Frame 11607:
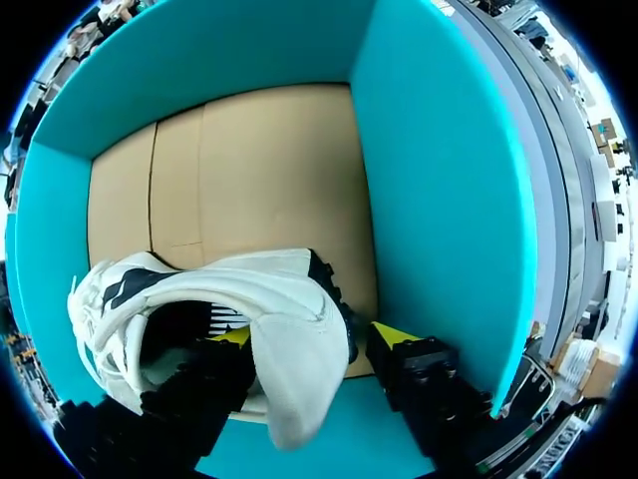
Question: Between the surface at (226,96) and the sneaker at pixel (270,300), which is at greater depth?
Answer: the surface at (226,96)

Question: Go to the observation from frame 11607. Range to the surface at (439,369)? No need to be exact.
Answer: 2 in

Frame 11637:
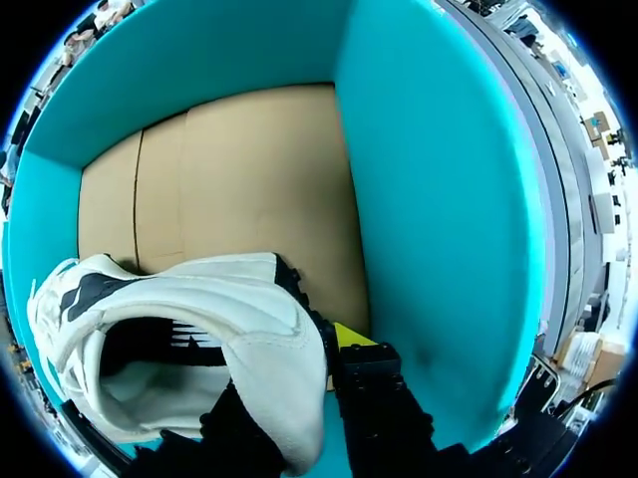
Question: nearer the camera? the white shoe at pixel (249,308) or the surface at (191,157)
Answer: the white shoe at pixel (249,308)

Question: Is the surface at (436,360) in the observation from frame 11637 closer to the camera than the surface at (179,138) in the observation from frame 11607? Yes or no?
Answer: yes

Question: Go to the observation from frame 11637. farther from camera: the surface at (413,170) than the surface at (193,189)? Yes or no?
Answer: no

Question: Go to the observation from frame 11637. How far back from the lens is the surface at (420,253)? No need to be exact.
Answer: 3 in

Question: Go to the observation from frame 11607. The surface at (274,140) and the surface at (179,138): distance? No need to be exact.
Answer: 4 in

